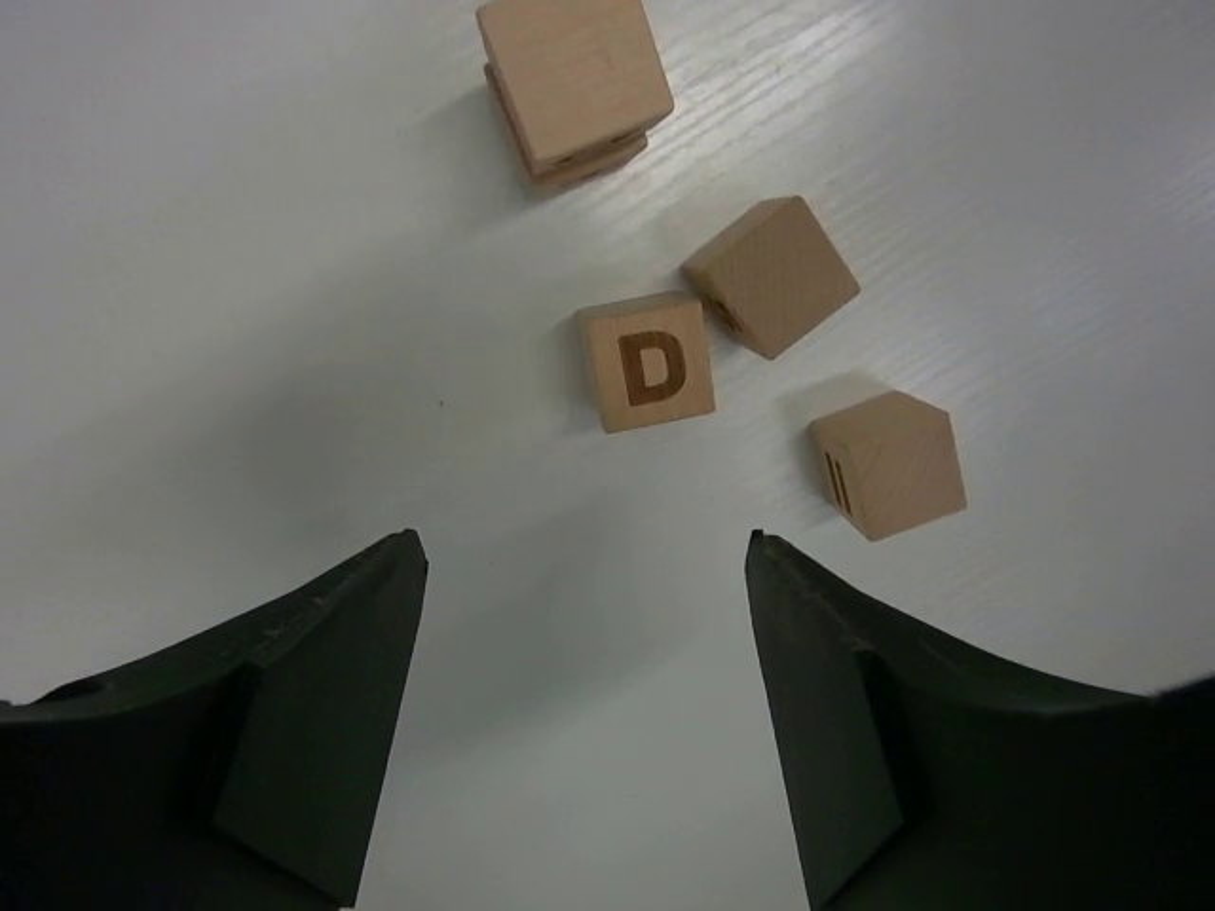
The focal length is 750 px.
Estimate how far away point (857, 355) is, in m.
0.222
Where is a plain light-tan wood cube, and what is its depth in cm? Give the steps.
Location: (887, 450)
Endpoints: (870, 401), (915, 526)
Size in the image = sqrt((915 - 870)**2 + (526 - 401)**2) = 133 px
True size ~ 3.9 cm
Depth = focal length * true size / size in the image = 750 * 3.9 / 133 = 22.0 cm
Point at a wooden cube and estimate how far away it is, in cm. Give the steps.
Location: (648, 342)
Endpoints: (593, 372), (707, 349)
Size in the image = sqrt((707 - 593)**2 + (372 - 349)**2) = 116 px
True size ~ 2.9 cm
Depth = focal length * true size / size in the image = 750 * 2.9 / 116 = 18.8 cm
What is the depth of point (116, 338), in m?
0.199
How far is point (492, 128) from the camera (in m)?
0.194
